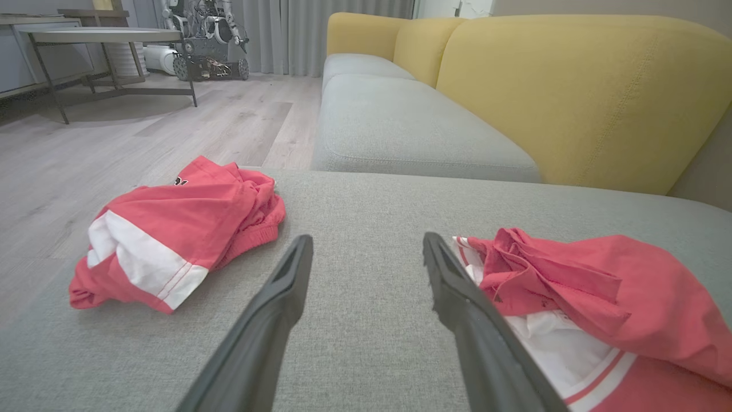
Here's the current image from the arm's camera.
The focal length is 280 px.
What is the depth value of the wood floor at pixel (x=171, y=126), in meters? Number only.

1.590

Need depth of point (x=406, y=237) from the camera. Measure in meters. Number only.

0.310

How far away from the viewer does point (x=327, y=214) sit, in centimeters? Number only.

33.8

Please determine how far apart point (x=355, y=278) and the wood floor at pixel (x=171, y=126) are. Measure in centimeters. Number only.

184.2

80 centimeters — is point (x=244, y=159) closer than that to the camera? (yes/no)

no

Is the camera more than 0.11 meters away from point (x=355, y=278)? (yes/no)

yes

